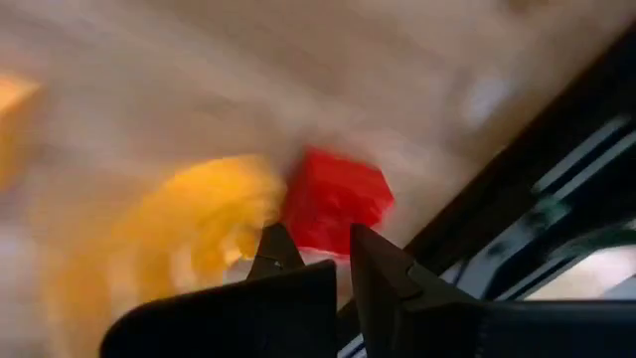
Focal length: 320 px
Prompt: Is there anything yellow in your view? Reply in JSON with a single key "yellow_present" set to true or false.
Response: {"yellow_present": true}

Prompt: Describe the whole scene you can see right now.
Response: A red block sits on a blurry, brownish-grey surface, with a curved yellow object beside it and another yellow-orange object at the left edge. Black gripper parts fill the bottom of the view, and a dark-framed object with lighter stripes runs along the right side.

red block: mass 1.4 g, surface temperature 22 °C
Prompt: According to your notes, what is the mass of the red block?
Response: The red block's mass is 1.4 g.

Prompt: Length of the straight line joining the point at 17,23 and the red block at 333,203?
Response: 0.097 m

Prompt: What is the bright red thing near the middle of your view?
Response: It looks like a small red block.

